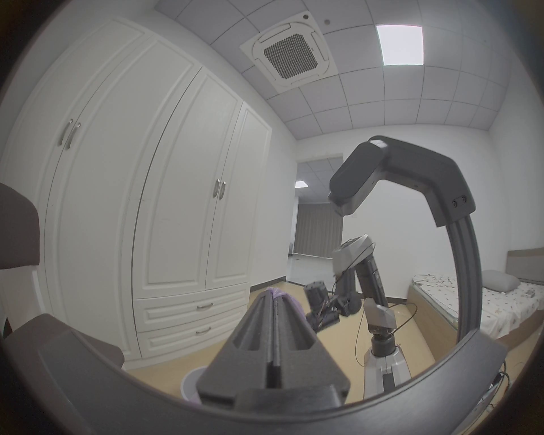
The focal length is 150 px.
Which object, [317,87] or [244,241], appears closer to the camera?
[244,241]

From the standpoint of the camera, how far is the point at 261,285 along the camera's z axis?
6.945 ft

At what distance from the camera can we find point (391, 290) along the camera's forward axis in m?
1.621

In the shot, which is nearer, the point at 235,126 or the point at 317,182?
the point at 235,126

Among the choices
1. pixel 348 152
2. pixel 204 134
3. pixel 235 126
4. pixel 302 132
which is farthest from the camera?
pixel 302 132

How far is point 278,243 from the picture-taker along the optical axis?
8.095 ft

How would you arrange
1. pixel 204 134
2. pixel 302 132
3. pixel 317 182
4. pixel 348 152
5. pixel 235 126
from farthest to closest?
pixel 317 182 > pixel 302 132 > pixel 348 152 > pixel 235 126 > pixel 204 134

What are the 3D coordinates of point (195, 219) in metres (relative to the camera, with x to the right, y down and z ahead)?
(-0.399, 0.006, 0.717)

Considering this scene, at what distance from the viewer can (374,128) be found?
2.013 meters

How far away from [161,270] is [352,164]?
797mm

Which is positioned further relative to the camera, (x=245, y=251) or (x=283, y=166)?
(x=283, y=166)

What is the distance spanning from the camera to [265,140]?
3.839 ft

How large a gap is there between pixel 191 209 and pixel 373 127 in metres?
3.041

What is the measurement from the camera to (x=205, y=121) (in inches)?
27.64

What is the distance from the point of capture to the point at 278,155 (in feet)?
7.772

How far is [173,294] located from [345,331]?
4.789 feet

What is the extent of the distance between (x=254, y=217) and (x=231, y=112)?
76.7 centimetres

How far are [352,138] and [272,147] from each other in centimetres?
147.6

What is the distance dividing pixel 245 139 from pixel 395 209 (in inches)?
86.10

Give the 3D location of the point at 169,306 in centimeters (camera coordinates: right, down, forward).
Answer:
(-51.0, 43.9, 57.5)

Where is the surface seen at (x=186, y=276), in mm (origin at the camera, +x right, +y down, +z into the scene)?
(-444, 305, 671)

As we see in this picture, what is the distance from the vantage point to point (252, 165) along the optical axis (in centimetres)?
105.9

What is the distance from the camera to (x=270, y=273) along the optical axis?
2.315 metres
